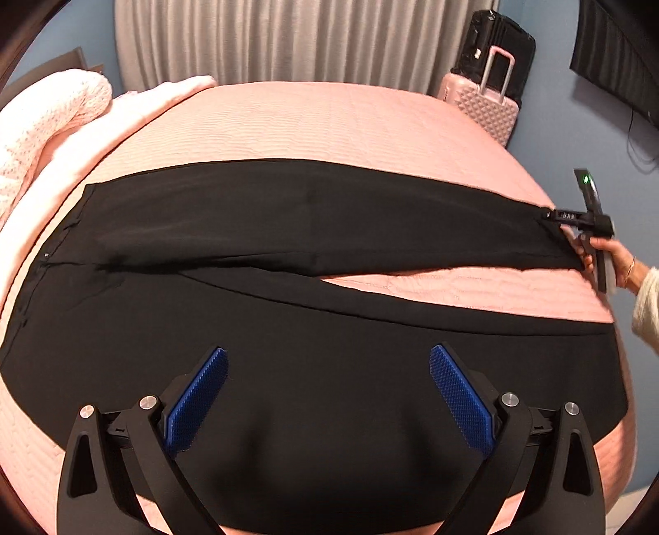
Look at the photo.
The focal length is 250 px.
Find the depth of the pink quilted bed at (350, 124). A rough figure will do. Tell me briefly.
The range from the camera to the pink quilted bed at (350, 124) is 0.48 meters.
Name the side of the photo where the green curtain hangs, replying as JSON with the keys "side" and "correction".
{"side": "top", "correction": "The curtain is grey, not green."}
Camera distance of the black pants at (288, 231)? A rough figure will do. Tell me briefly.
The black pants at (288, 231) appears at a camera distance of 0.23 meters.
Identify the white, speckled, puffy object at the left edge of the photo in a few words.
A pillow
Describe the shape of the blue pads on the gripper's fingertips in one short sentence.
They are flat and roughly rectangular.
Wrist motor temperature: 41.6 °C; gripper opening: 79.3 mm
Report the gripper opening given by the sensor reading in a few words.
79.3 mm
